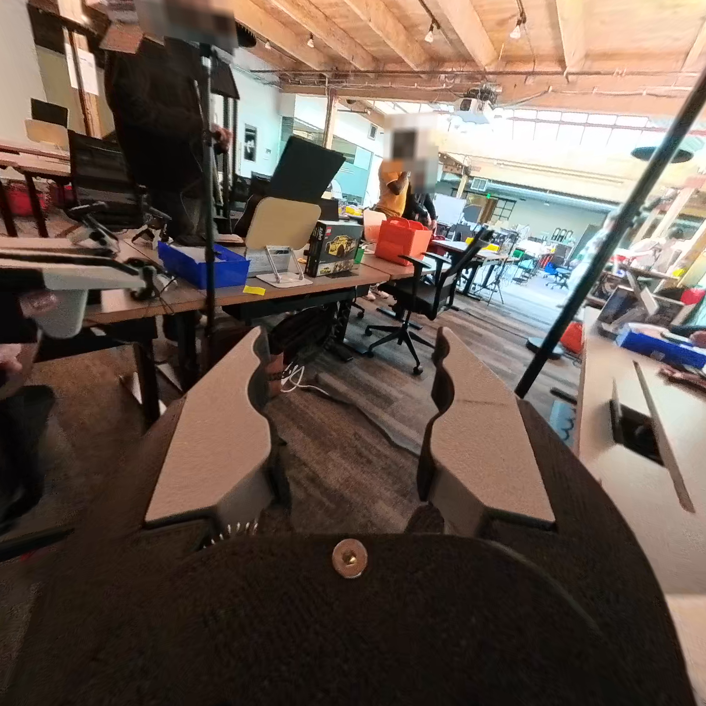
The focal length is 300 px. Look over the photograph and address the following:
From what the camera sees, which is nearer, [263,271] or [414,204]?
[263,271]

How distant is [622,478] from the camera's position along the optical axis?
543 millimetres

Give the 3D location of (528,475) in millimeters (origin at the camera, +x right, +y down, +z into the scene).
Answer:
(40, 28, 67)

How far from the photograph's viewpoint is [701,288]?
11.552 feet

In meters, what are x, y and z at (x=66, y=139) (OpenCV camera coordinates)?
(-3.240, -2.420, 3.353)

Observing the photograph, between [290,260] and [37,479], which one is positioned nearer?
[37,479]

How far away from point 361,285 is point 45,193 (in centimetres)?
408.8

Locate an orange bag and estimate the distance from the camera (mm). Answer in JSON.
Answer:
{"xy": [401, 241], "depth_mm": 2200}

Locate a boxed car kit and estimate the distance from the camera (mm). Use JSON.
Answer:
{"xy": [334, 248], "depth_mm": 1530}

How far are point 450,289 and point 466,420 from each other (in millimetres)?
2410

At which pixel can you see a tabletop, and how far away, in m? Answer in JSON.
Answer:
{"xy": [229, 296], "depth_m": 1.065}

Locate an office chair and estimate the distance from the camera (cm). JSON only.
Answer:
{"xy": [416, 298], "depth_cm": 209.4}

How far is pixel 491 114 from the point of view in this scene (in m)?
4.881

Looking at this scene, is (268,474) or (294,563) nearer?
(294,563)

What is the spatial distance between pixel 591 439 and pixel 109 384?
76.11 inches

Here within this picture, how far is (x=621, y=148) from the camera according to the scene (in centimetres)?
453.7

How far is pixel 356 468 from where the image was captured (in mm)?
1379

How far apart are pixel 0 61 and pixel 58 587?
6.911 metres

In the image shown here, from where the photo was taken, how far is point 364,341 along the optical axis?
255.9 centimetres

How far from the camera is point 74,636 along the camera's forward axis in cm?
4.5

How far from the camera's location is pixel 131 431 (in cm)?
128.2

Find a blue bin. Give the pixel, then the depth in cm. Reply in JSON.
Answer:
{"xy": [200, 267], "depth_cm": 100.8}
